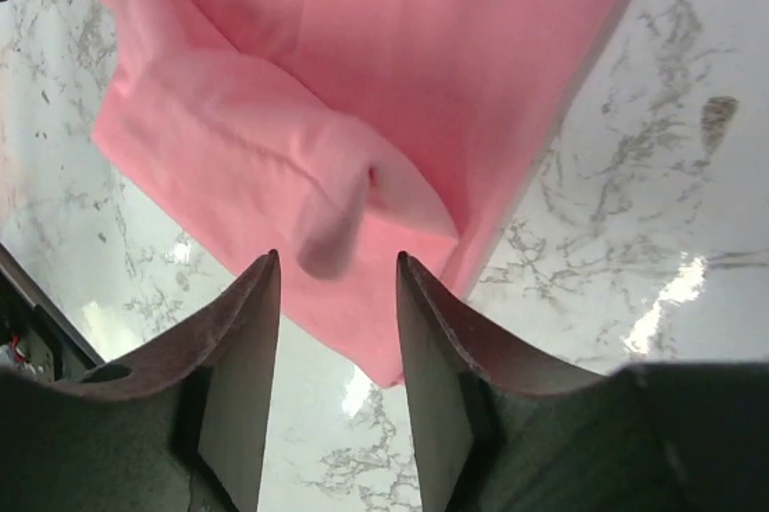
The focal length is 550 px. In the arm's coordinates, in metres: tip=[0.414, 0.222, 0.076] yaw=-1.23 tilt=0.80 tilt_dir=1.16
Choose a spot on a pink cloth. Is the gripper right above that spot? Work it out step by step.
Pink cloth: pixel (356, 38)
Where the gripper would land: (428, 211)
Error right in the picture ≈ -0.040 m
Error up in the picture ≈ 0.055 m
Picture right, in the arm's axes = (cos(yaw), sin(yaw)) = (cos(-1.23), sin(-1.23)) = (0.334, -0.942)
Picture up, in the arm's axes = (-sin(yaw), cos(yaw)) = (0.942, 0.334)
Move = error right * picture right + error up * picture up = -0.040 * (0.334, -0.942) + 0.055 * (0.942, 0.334) = (0.038, 0.056) m
Goal = tip + move = (0.414, 0.222) + (0.038, 0.056) = (0.452, 0.278) m
Length of the move = sqrt(0.038^2 + 0.056^2) = 0.068 m
Lined up (within 0.02 m)? 0.068 >= 0.02, so no
